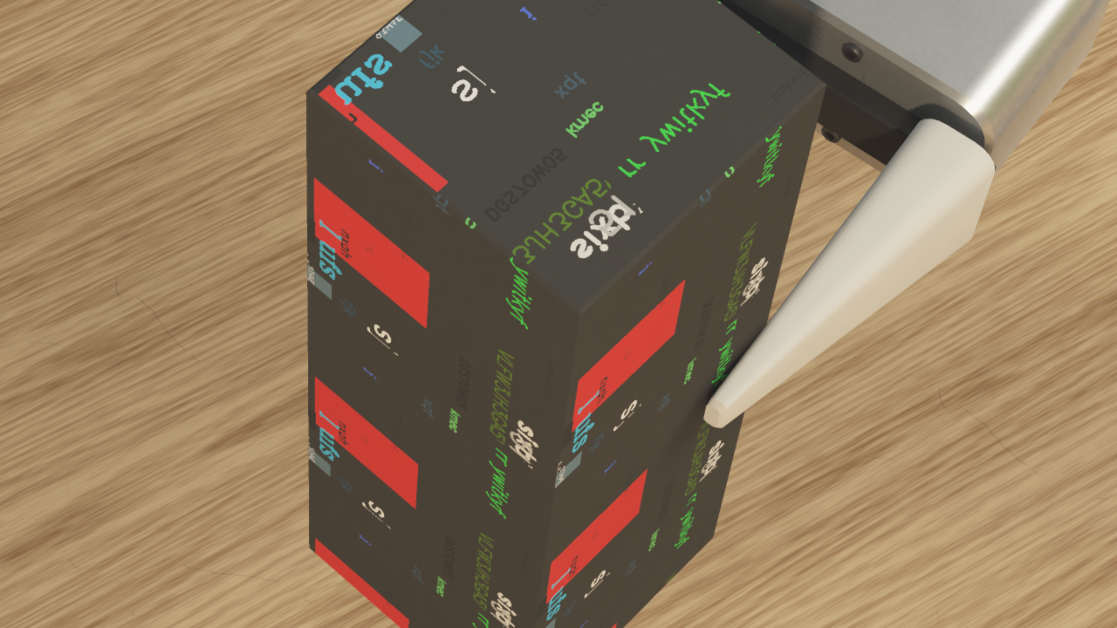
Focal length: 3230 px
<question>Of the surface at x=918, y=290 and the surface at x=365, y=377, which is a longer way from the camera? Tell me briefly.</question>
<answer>I think the surface at x=918, y=290.</answer>
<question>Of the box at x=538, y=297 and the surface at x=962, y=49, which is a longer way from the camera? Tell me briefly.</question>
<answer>I think the surface at x=962, y=49.</answer>
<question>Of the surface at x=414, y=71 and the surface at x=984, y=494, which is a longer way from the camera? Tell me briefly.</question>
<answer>I think the surface at x=984, y=494.</answer>
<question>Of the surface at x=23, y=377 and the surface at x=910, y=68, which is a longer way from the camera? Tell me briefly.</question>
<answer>I think the surface at x=23, y=377.</answer>
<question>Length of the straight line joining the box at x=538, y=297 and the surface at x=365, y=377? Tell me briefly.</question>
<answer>~0.096 m</answer>
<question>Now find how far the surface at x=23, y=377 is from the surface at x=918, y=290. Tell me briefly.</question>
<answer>0.308 m or so.</answer>
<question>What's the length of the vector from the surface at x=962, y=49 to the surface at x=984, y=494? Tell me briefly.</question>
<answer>approx 0.370 m</answer>
